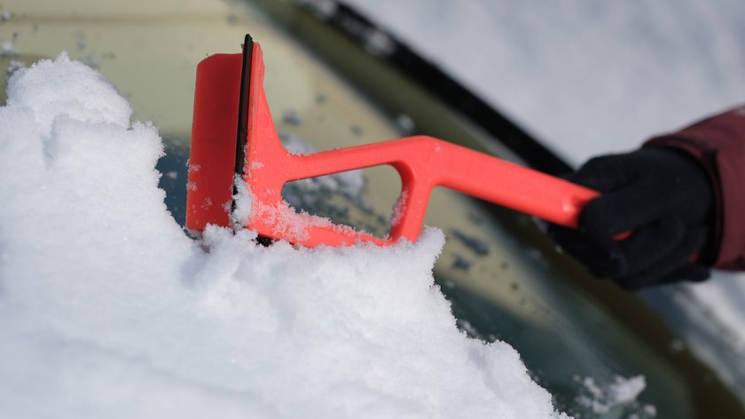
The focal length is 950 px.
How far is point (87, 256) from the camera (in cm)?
44.6
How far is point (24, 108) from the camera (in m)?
0.472
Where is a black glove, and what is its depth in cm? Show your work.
Location: (646, 214)
Edges: (565, 249), (712, 189)
Span in the image = √((712 − 565)² + (249 − 189)²) = 159 px
True span ≈ 11.5 cm
Distance = focal length × true span / span in the image = 950 × 11.5 / 159 = 68.7 cm
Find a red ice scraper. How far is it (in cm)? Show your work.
Location: (271, 167)
Edges: (193, 142), (580, 209)
Span in the image = √((580 − 193)² + (209 − 142)²) = 393 px
True span ≈ 20.8 cm
Distance = focal length × true span / span in the image = 950 × 20.8 / 393 = 50.3 cm
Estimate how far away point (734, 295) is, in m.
0.873
